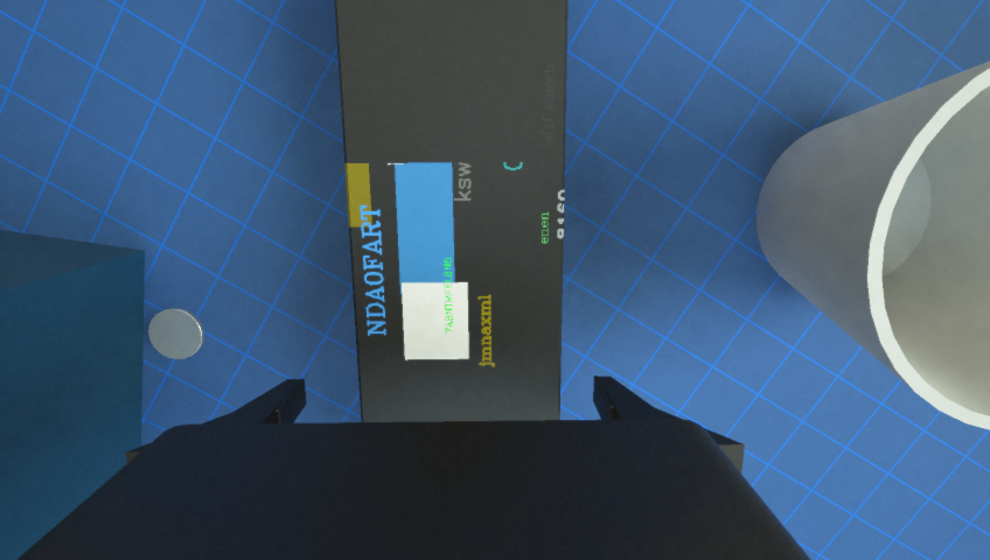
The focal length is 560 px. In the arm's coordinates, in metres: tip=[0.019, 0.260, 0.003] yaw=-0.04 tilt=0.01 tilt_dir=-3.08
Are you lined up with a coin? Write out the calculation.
Coin: pixel (175, 333)
Spot straight below the gripper: (450, 385)
Error right in the image ≈ -0.096 m
Error up in the image ≈ 0.008 m
Image right, in the arm's axes = (cos(yaw), sin(yaw)) = (cos(-0.04), sin(-0.04)) = (0.999, -0.040)
Image up, in the arm's axes = (-sin(yaw), cos(yaw)) = (0.040, 0.999)
Move = error right × image right + error up × image up = -0.096 × (0.999, -0.040) + 0.008 × (0.040, 0.999) = (-0.096, 0.012) m
Goal = tip + move = (0.019, 0.260) + (-0.096, 0.012) = (-0.077, 0.272) m
Distance to move = √((-0.096)² + 0.012²) = 0.097 m
Lined up (within 0.02 m)? 0.097 ≥ 0.02, so no
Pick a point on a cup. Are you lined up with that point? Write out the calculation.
Cup: pixel (926, 243)
Spot straight below the gripper: (450, 385)
Error right in the image ≈ 0.158 m
Error up in the image ≈ 0.041 m
Image right, in the arm's axes = (cos(yaw), sin(yaw)) = (cos(-0.04), sin(-0.04)) = (0.999, -0.040)
Image up, in the arm's axes = (-sin(yaw), cos(yaw)) = (0.040, 0.999)
Move = error right × image right + error up × image up = 0.158 × (0.999, -0.040) + 0.041 × (0.040, 0.999) = (0.159, 0.035) m
Goal = tip + move = (0.019, 0.260) + (0.159, 0.035) = (0.178, 0.295) m
Distance to move = √(0.159² + 0.035²) = 0.163 m
Lined up (within 0.02 m)? 0.163 ≥ 0.02, so no
